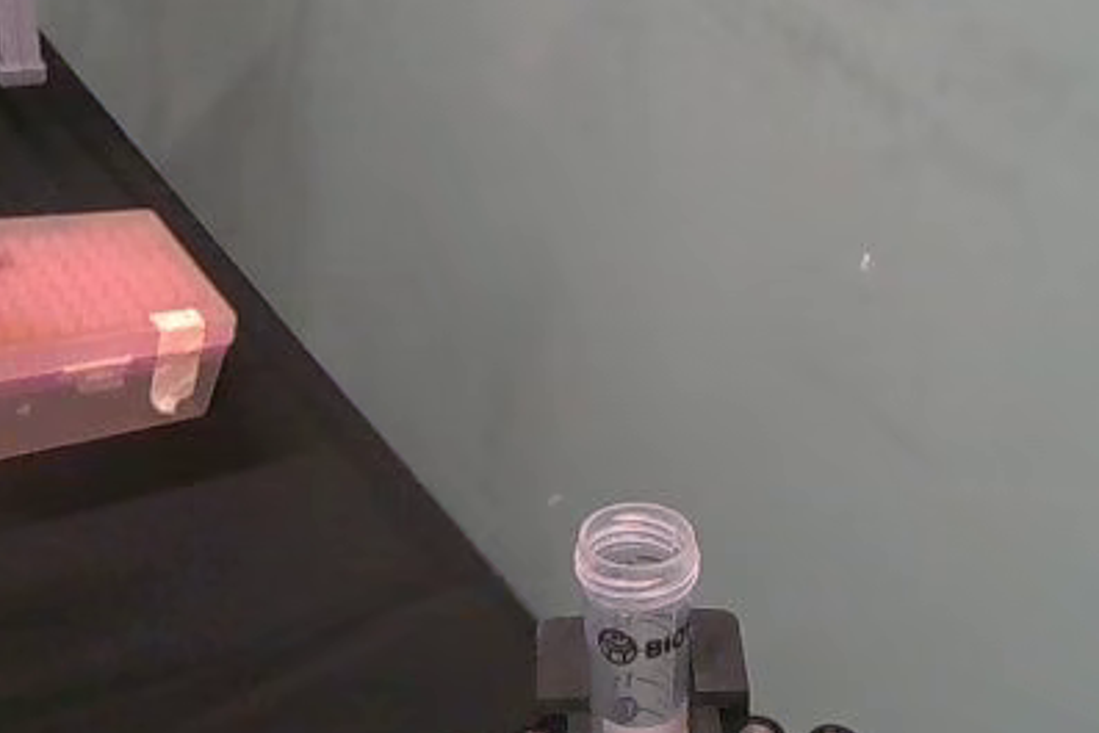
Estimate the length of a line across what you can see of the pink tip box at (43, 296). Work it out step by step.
Physical span ≈ 9.4 cm
Edge pixels: (38, 216), (53, 445)
Apparent span = √((53 - 38)² + (445 - 216)²) = 229 px
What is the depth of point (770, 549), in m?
0.790
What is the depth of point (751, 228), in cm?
76.0
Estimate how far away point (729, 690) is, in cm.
14.4
